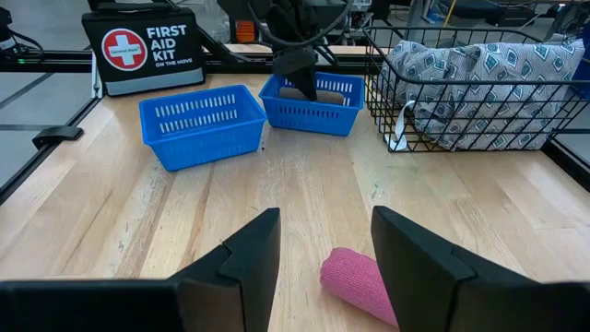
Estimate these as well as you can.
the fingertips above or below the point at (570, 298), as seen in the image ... above
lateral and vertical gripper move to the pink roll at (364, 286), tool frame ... 4cm to the right; 12cm down
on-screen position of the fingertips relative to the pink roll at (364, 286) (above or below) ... above
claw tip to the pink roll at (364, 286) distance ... 16cm
